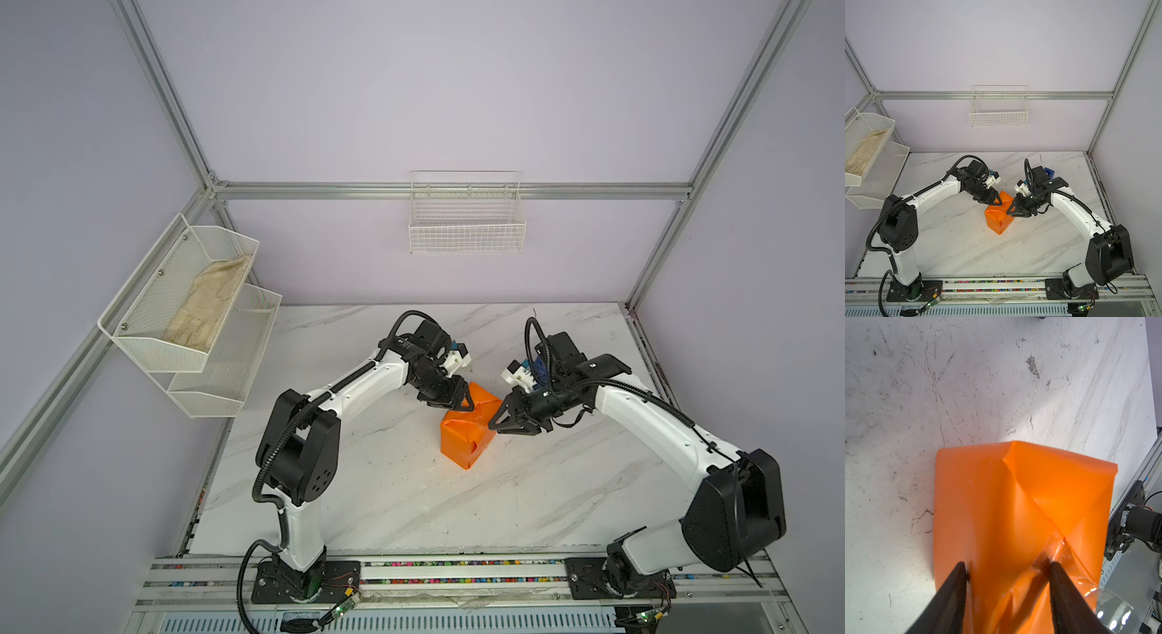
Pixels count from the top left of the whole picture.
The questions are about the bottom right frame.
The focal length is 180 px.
depth reading for the spot at pixel (1051, 390) = 25 cm
shallower of the paper at (1006, 504) and the spot at pixel (1125, 366) = the paper at (1006, 504)
the spot at pixel (1025, 353) depth value = 22 cm
Euclidean the spot at pixel (870, 372)–the paper at (1006, 504) = 15 cm
real distance the spot at pixel (1125, 366) to the spot at pixel (1051, 390) = 22 cm
distance between the spot at pixel (1041, 356) and the spot at pixel (886, 366) = 18 cm
